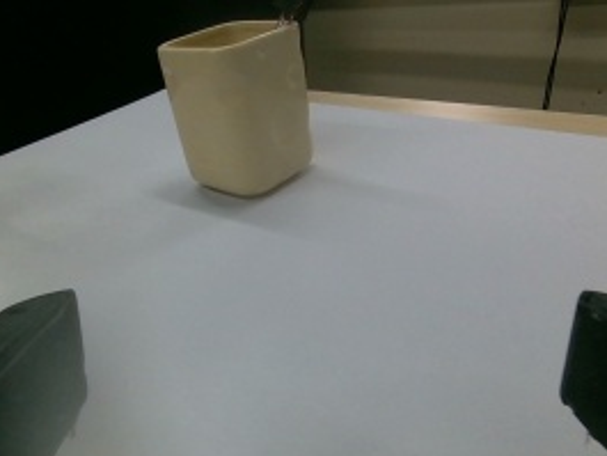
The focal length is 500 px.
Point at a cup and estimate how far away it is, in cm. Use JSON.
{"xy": [241, 106], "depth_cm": 33.1}
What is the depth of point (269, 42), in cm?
32.5
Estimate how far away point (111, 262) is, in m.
0.333
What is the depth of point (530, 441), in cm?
18.0
